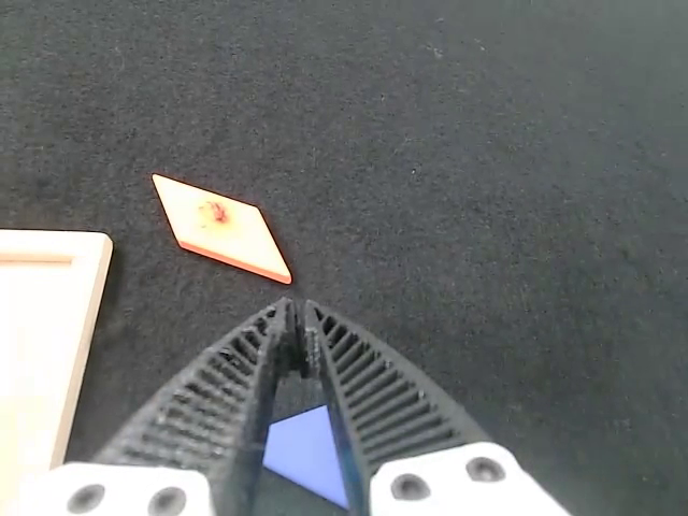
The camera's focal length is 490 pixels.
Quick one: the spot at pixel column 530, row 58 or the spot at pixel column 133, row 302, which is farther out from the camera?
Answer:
the spot at pixel column 530, row 58
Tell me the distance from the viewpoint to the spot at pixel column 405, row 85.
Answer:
25.8 centimeters
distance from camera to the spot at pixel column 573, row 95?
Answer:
26.4 centimeters
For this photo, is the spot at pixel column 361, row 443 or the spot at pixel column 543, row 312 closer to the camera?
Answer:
the spot at pixel column 361, row 443
